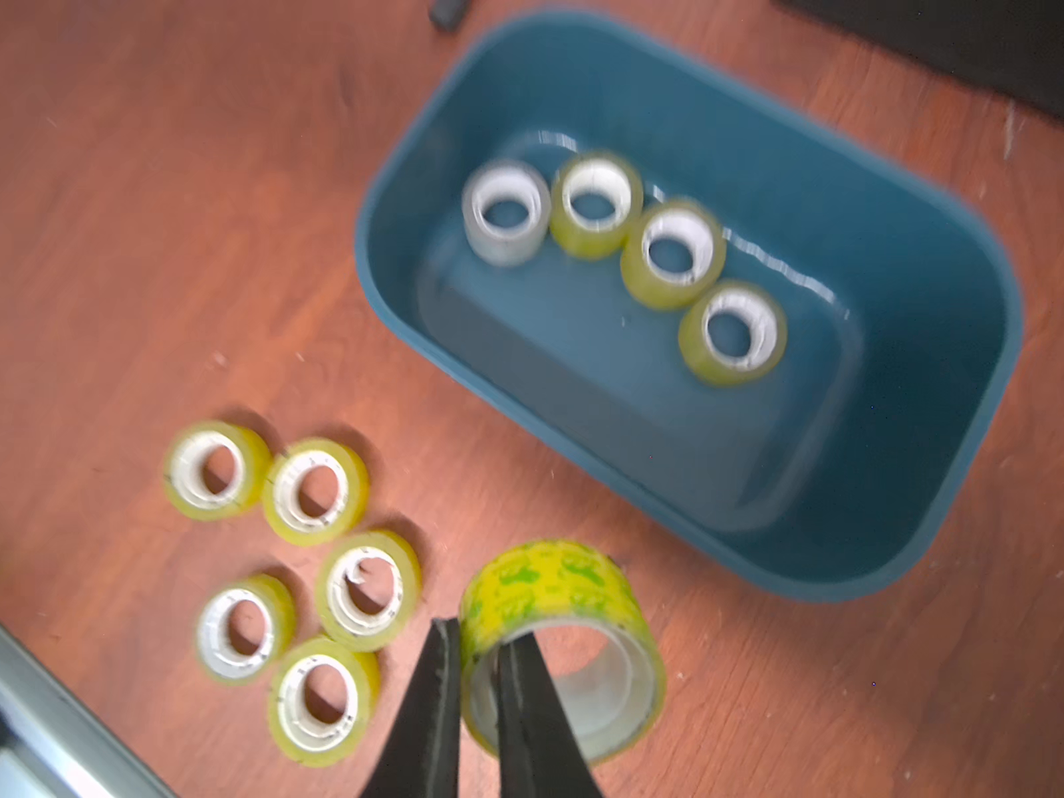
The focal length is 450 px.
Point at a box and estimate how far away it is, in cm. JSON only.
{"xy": [984, 386], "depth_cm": 16.4}
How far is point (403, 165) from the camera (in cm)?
19.5
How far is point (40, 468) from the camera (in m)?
0.241
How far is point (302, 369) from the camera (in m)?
0.245
